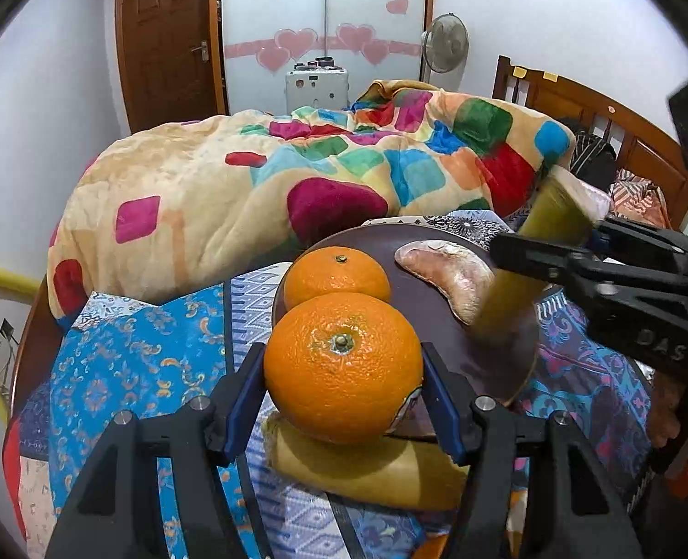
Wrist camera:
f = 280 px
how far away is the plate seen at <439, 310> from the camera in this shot 20.5 centimeters
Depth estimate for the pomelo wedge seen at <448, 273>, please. 21.2 centimeters
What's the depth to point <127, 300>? 28.0 centimeters
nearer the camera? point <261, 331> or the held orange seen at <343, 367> The held orange seen at <343, 367>
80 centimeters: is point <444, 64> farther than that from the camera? Yes
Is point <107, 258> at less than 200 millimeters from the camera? No
